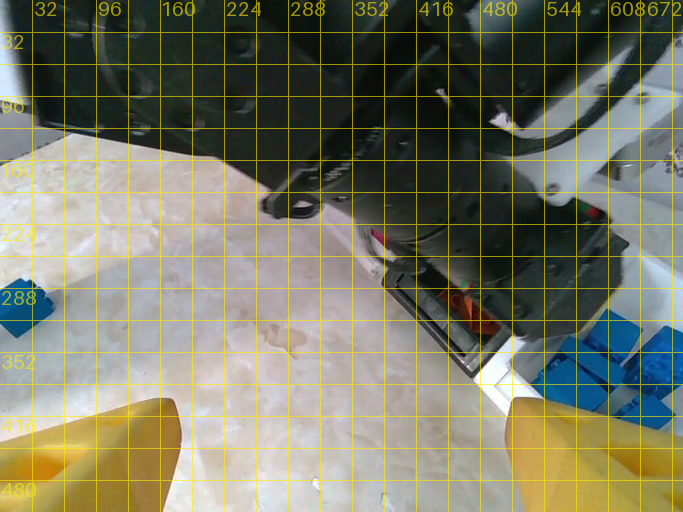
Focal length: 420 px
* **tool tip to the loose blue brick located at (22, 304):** 40.9 centimetres
